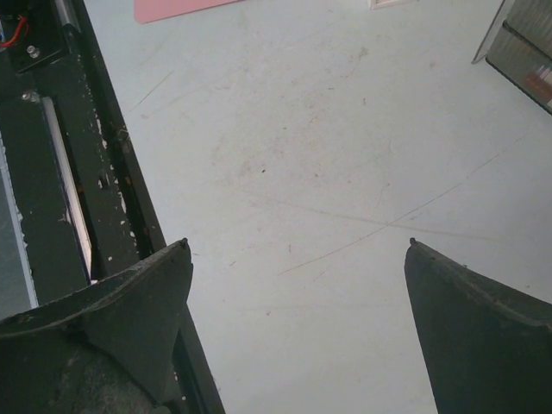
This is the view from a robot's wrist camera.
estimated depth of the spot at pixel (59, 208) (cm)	42
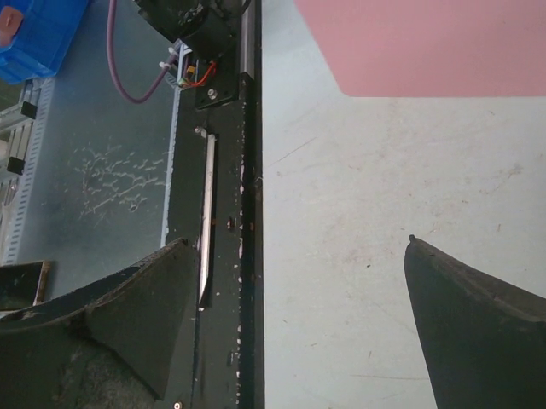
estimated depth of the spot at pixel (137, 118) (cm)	61
